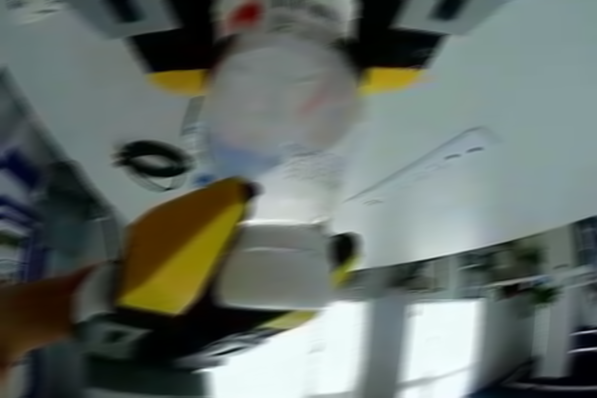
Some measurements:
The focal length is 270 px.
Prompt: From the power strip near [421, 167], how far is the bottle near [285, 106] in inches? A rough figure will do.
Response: Straight line: 13 inches.

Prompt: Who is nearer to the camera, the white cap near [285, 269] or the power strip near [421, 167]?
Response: The white cap.

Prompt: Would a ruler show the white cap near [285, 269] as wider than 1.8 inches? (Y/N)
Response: N

